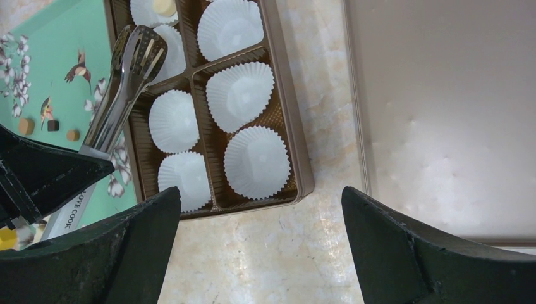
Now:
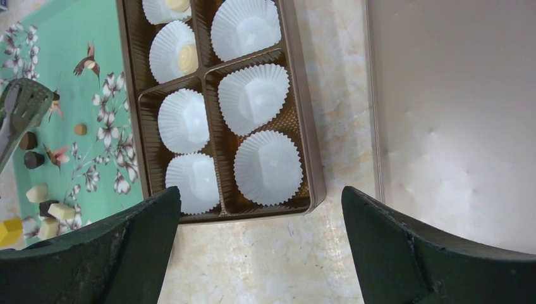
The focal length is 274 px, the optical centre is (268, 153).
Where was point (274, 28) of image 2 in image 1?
[257, 28]
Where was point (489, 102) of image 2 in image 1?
[463, 89]
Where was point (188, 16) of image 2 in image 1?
[175, 20]
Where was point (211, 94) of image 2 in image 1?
[199, 94]
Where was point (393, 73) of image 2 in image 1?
[373, 66]
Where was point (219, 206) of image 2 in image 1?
[210, 202]
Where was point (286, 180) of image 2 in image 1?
[275, 174]
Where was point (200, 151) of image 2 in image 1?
[190, 150]
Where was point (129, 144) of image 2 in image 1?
[122, 147]
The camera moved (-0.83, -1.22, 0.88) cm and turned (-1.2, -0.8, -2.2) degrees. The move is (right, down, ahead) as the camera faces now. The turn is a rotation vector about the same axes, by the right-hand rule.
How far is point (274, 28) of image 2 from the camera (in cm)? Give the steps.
In image 1: (257, 28)
Lens distortion: small
Corrected for the turn = (257, 28) rotated by (1.2, 0.8, 2.2) degrees = (266, 21)
Shift in x = 266 − 274 = -8 px, too small to triangulate
Estimated depth ≈ 30.3 cm
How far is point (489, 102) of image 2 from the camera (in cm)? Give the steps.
In image 1: (463, 89)
Lens distortion: small
Corrected for the turn = (463, 89) rotated by (1.2, 0.8, 2.2) degrees = (472, 90)
Shift in x = 472 − 489 = -17 px
Pixels from centre = 472 − 268 = 204 px
Depth = (focal length × move right − pixels from centre × move ahead) ÷ shift = (274 × (-0.83) − 204 × 0.88) ÷ (-17) = (-227.42 − 179.52) ÷ (-17) = -406.94 ÷ (-17) = 23.9 cm
